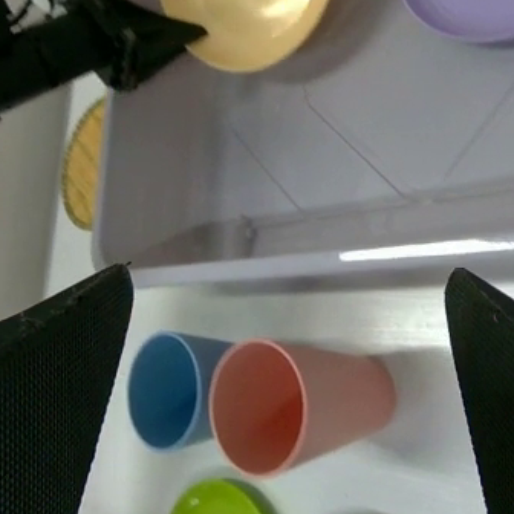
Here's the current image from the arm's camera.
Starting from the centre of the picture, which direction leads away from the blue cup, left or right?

Right.

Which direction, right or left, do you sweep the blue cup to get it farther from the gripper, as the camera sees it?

Left.

